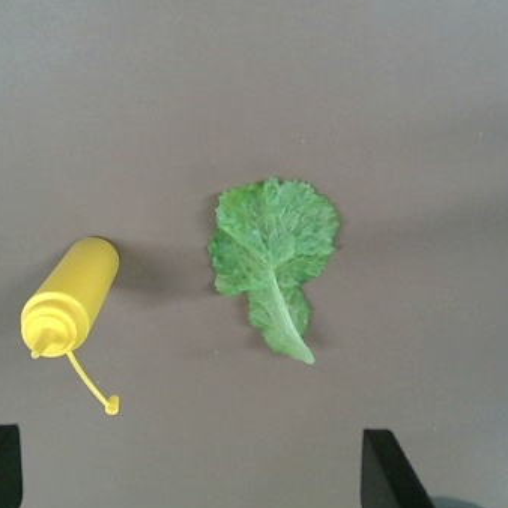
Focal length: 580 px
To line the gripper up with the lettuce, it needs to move 4.6 cm right.
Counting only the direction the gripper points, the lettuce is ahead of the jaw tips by 35.2 cm.
